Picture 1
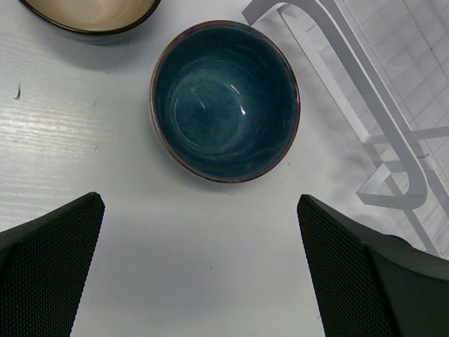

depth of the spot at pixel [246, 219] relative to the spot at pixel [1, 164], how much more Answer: About 3.5 inches.
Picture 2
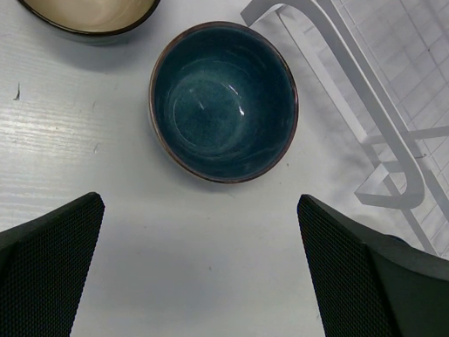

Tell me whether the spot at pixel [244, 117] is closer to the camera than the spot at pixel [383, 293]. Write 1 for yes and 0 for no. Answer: 0
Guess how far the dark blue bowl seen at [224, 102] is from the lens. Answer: About 13.9 inches.
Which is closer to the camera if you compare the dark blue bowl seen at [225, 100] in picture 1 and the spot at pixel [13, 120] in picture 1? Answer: The spot at pixel [13, 120] in picture 1.
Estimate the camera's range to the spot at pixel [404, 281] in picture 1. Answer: About 2.7 inches.
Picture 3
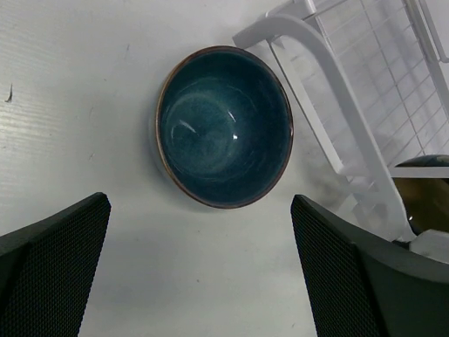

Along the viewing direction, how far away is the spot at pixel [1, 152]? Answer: About 10.3 inches.
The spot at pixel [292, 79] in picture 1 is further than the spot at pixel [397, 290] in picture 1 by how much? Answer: About 9.6 inches.
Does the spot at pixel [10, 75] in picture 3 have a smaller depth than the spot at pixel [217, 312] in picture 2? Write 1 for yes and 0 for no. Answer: 1
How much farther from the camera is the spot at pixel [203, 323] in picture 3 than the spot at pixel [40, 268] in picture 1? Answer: 10.3 inches.
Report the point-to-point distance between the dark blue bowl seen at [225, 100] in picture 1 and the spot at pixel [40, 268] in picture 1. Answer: About 10.9 inches.
